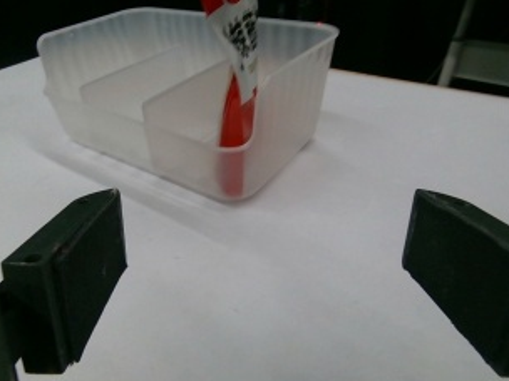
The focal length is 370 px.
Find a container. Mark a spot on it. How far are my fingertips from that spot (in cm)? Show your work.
Where the fingertips would meet: pixel (260, 216), depth ≈ 11.2 cm
Container: pixel (280, 102), depth ≈ 24.1 cm
Ahead = object depth − fingertip depth = 24.1 − 11.2 = 12.9 cm
Right of the fingertips ≈ 2.3 cm
Down from the fingertips ≈ -6.8 cm
Total distance = √(ahead² + right² + down²) = √(12.9² + 2.3² + (-6.8)²) = 14.8 cm
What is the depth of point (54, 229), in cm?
7.5
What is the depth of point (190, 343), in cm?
18.9
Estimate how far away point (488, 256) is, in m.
0.071
